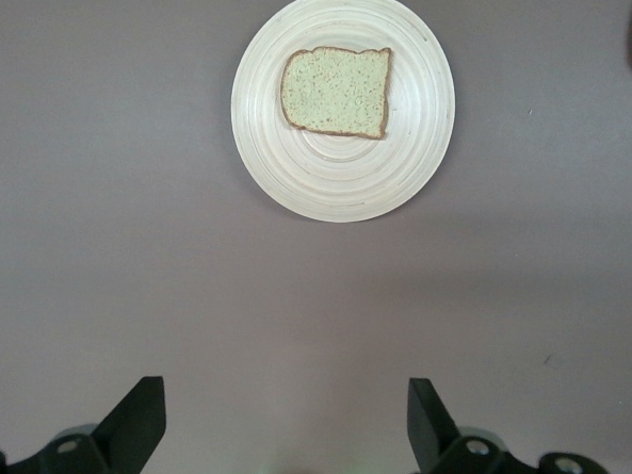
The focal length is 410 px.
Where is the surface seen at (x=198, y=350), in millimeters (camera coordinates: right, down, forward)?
(-192, 187, 669)

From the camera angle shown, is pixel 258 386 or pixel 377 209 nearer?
pixel 377 209

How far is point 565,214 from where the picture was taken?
607mm

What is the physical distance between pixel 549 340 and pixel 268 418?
1.539ft

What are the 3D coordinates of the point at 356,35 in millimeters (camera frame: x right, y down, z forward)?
(55, -271, 560)

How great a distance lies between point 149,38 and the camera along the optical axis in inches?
23.34

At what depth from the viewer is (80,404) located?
69.6cm

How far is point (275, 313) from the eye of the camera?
0.652m

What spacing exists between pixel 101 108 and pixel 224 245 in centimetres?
27.2

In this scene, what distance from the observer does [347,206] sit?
603mm

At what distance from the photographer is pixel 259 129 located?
58.6 cm

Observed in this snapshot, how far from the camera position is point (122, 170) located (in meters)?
0.625

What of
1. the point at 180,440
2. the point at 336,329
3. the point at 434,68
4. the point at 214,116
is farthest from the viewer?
the point at 180,440

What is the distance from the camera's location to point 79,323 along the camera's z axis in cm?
67.1

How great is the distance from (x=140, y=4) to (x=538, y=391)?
2.753 feet

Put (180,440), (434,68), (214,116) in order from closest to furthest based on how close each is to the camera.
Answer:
(434,68) → (214,116) → (180,440)

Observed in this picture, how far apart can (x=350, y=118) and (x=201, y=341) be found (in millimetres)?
416

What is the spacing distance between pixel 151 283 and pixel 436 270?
446 mm

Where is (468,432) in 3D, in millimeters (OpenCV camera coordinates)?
(251, 323, 670)

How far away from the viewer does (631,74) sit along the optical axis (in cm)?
57.1

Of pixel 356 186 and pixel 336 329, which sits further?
pixel 336 329

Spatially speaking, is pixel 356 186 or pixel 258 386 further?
pixel 258 386

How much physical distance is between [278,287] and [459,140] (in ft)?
1.138
